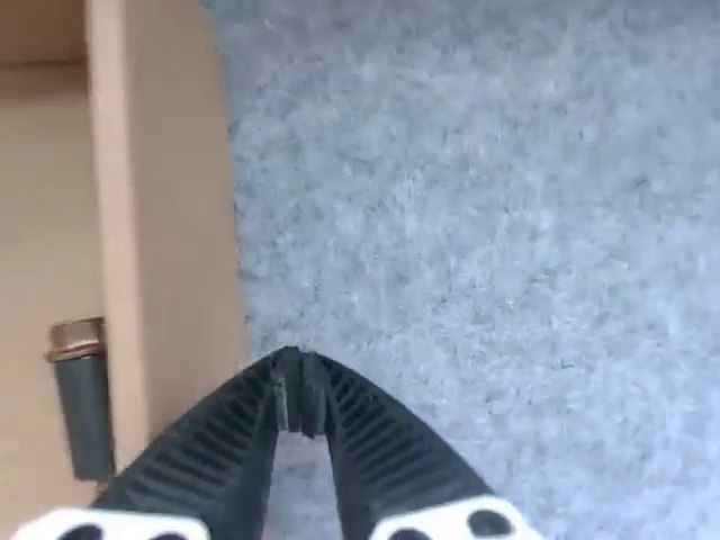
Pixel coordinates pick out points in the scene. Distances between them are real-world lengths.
Can you measure the point at [24, 486] to the point at [225, 433]? Answer: 0.15 metres
Tell me the distance from the camera to the point at [72, 291]. Answer: 0.19 metres
Need depth of the point at [491, 215] from the camera. Answer: 0.18 metres
How far does the camera sit from the point at [680, 374]? Answer: 0.17 metres
What distance is the point at [219, 456] from the camera at? Answer: 0.09 metres
Tell me how far into the scene the point at [24, 486] sits, measured from the camera. Answer: 0.19 metres
does the camera sit more than 0.4 metres from the point at [27, 500] Answer: no
How long would a straight line from the point at [219, 456] to the point at [680, 374] be? Answer: 0.15 metres
